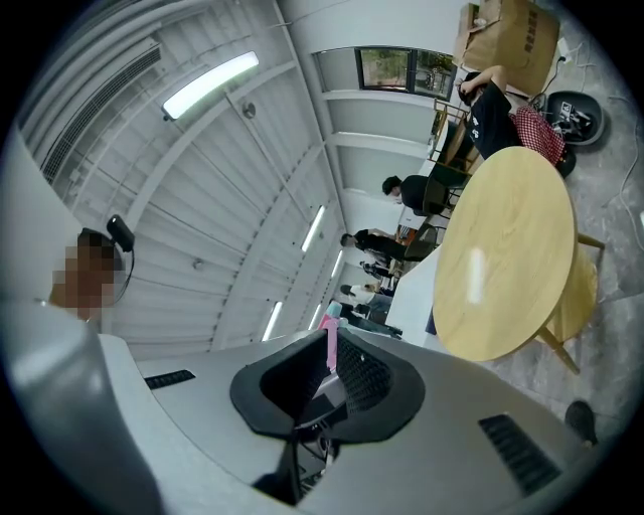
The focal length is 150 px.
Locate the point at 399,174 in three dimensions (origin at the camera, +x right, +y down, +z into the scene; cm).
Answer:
(159.3, -176.2, 292.7)

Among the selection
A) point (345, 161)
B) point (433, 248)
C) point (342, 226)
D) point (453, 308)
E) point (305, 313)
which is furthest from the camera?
point (342, 226)

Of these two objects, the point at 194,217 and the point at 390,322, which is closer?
the point at 194,217

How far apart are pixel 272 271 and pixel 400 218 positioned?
3.19 metres

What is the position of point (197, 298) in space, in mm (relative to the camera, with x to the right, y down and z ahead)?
(-1647, 554, 1551)

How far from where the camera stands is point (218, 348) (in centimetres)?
181.7

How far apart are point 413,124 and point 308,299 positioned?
470.1 cm

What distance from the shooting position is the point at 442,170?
1.61m

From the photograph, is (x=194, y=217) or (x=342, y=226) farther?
(x=342, y=226)

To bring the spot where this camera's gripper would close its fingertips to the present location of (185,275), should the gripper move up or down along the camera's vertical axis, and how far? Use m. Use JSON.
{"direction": "down", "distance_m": 0.179}

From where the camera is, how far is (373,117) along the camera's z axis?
2.08 metres

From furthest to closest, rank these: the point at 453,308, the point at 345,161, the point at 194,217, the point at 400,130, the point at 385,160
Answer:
the point at 345,161 → the point at 385,160 → the point at 400,130 → the point at 194,217 → the point at 453,308

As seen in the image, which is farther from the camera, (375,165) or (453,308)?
(375,165)

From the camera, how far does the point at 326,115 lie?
2289mm

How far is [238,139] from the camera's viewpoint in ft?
4.60

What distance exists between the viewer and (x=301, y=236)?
3549 millimetres

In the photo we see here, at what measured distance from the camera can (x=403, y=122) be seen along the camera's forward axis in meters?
1.93

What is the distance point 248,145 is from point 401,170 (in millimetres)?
2910

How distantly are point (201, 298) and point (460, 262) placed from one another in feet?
8.04

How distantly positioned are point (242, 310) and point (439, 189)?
133.55 inches

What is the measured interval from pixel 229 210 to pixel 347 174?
3027 millimetres

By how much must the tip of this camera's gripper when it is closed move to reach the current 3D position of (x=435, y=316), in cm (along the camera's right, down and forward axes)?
(39.6, 17.0, 35.3)

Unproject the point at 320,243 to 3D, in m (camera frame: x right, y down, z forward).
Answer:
(-0.189, -0.302, 4.207)

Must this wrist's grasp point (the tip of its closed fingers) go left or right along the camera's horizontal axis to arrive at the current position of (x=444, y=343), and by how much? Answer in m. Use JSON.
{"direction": "right", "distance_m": 0.343}

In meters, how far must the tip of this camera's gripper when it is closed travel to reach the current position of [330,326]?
0.07

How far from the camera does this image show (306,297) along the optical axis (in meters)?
4.33

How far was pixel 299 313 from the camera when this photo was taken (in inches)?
167.46
